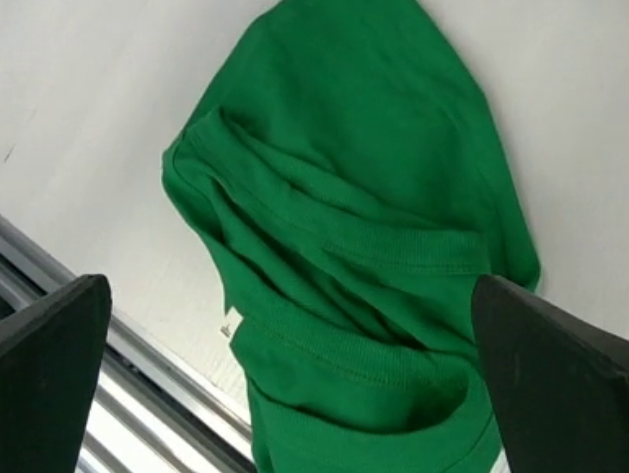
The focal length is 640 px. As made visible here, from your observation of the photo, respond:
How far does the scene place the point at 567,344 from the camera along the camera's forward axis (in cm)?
10.3

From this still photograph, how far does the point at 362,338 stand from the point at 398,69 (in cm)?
15.9

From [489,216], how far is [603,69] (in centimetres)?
10.2

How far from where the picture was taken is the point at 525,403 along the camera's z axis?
0.396ft

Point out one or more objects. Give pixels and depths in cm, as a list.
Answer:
- small white tag (227,331): 37.1 cm

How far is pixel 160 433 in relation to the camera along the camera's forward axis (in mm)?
407

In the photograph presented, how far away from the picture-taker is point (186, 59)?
43.3 centimetres

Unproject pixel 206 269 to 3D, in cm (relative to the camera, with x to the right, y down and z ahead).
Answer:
(-7.0, 2.1, 41.0)

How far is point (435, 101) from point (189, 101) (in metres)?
0.168

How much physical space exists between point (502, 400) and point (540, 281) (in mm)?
225

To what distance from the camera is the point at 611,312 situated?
0.331 metres

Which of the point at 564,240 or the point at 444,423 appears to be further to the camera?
the point at 564,240

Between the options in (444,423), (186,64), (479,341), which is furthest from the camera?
(186,64)

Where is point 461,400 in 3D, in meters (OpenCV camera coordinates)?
(0.072, 0.080, 0.319)

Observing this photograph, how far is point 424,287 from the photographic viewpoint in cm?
32.3

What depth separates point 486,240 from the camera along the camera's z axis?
33.2cm

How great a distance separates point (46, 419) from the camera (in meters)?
0.113

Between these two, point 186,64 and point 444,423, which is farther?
point 186,64
